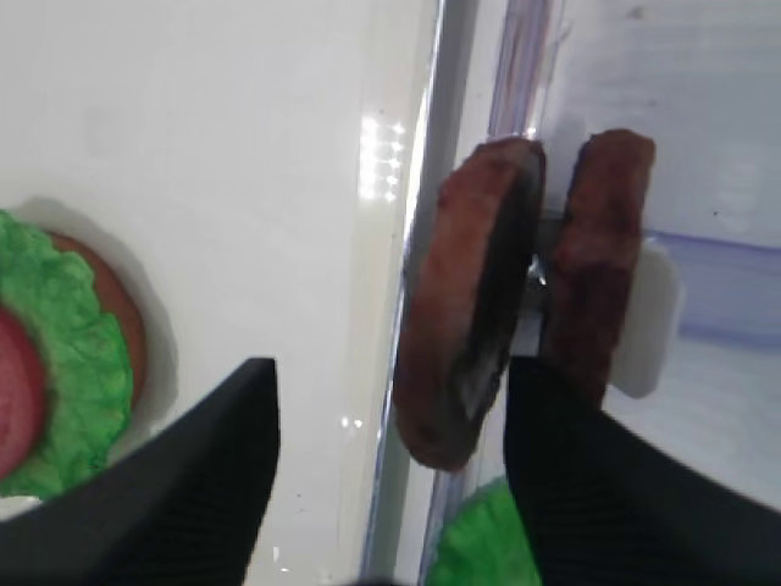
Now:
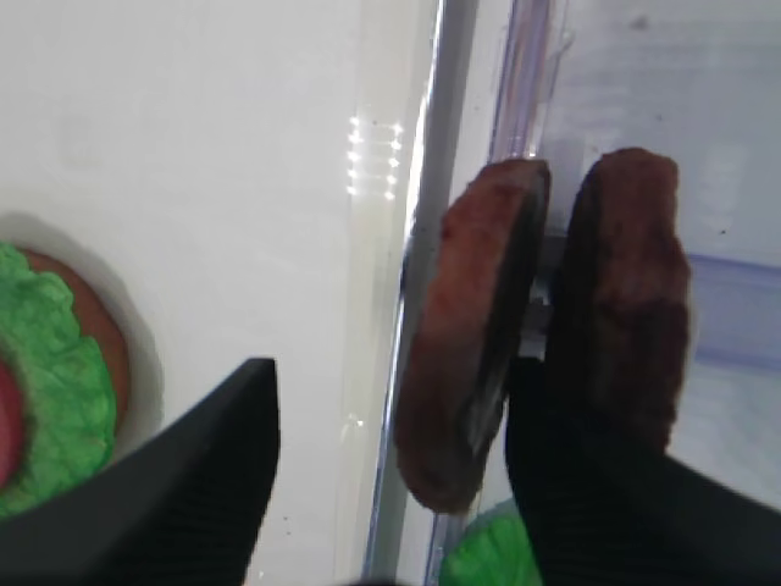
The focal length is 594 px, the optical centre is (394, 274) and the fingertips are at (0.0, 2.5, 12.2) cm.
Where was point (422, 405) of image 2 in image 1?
[418, 360]
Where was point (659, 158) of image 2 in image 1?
[641, 138]
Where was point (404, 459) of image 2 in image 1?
[402, 417]
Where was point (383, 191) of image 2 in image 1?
[387, 175]
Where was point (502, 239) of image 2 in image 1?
[493, 208]
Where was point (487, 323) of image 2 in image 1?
[478, 285]
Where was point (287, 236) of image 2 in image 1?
[295, 220]
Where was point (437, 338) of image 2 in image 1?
[432, 299]
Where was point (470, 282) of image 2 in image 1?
[463, 246]
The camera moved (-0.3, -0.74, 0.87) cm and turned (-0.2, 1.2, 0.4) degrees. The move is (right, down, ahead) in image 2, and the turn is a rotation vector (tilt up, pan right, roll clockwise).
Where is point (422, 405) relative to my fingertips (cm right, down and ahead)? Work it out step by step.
In image 1: (418, 360)
Lens distortion: small
With the camera's turn undone = (418, 360) rotated by (0.2, -1.2, -0.4) degrees = (406, 358)
Shift in y = 358 - 405 = -47 px
Pixels from centre = 358 - 274 = 84 px
Depth = (focal length * move down - pixels from centre * move ahead) / shift = (594 * (-0.74) - 84 * 0.87) / (-47) = (-439.56 - 73.08) / (-47) = -512.64 / (-47) = 10.9 cm
Right of the camera = (x - centre x) * depth / focal length = (422 - 394) * 10.9 / 594 = 0.5 cm
Down from the camera = (y - centre y) * depth / focal length = (405 - 274) * 10.9 / 594 = 2.4 cm
From the fingertips = (right, down, depth) - fingertips = (0.5, 2.4, 10.9) - (0.0, 2.5, 12.2) = (0.5, -0.1, -1.3) cm
Between the fingers? yes
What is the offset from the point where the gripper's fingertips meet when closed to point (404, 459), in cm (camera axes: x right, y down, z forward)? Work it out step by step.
In image 1: (402, 417)
Lens distortion: small
With the camera's turn undone = (402, 417) rotated by (0.2, -1.2, -0.4) degrees = (391, 415)
Shift in y = 415 - 459 = -44 px
Pixels from centre = 415 - 274 = 141 px
Depth = (focal length * move down - pixels from centre * move ahead) / shift = (594 * (-0.74) - 141 * 0.87) / (-44) = (-439.56 - 122.67) / (-44) = -562.23 / (-44) = 12.8 cm
Right of the camera = (x - centre x) * depth / focal length = (404 - 394) * 12.8 / 594 = 0.2 cm
Down from the camera = (y - centre y) * depth / focal length = (459 - 274) * 12.8 / 594 = 4.0 cm
From the fingertips = (right, down, depth) - fingertips = (0.2, 4.0, 12.8) - (0.0, 2.5, 12.2) = (0.2, 1.5, 0.6) cm
Between the fingers? maybe
